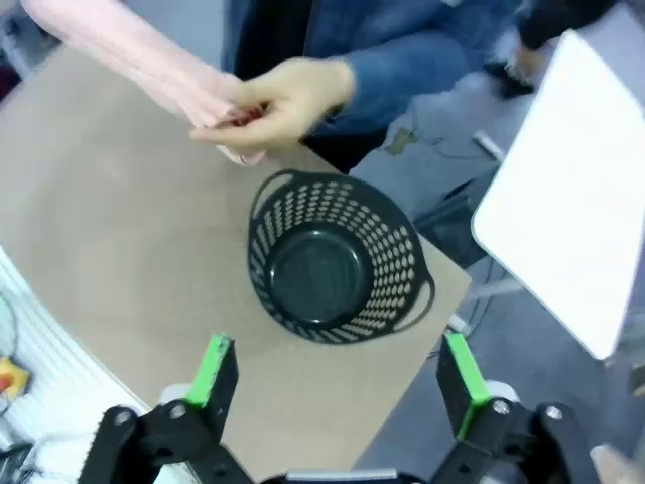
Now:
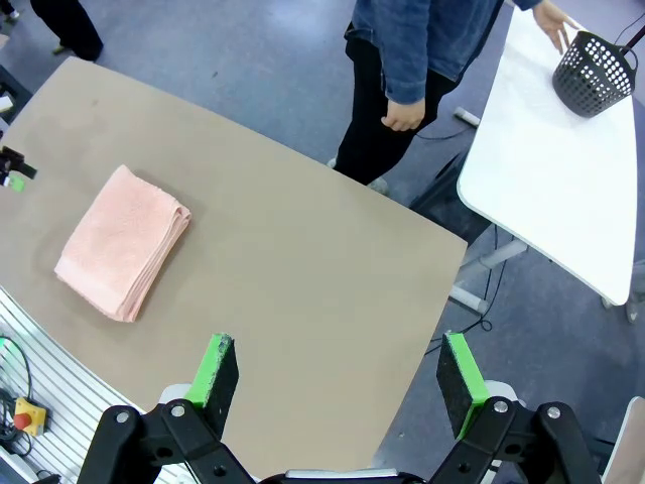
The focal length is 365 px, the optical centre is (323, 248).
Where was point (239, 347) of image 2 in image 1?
[237, 346]
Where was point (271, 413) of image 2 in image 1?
[259, 415]
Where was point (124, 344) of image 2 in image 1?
[122, 324]
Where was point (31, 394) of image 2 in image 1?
[16, 355]
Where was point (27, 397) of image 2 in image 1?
[12, 357]
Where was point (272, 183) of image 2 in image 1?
hidden
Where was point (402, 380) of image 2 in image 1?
[388, 401]
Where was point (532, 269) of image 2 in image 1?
[518, 306]
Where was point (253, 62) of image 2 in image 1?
hidden
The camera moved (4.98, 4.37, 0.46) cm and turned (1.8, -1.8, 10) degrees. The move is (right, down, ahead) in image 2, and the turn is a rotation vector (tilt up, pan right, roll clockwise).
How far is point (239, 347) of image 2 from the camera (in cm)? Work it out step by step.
Match in image 1: (237, 346)
Lens distortion: small
Corrected for the turn = (237, 346) rotated by (-1.8, 1.8, -10) degrees = (268, 370)
Disparity in x = 268 - 239 = 29 px
Pixels from centre = 268 - 323 = -55 px
Depth = (focal length * move right - pixels from centre * move ahead) / disparity = (365 * 4.98 - (-55) * 0.46) / 29 = (1817.7 - (-25.3)) / 29 = 1843 / 29 = 63.6 cm
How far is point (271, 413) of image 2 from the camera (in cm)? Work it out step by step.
Match in image 1: (259, 415)
Lens distortion: too large to triangulate
Estimated depth ≈ 59.9 cm
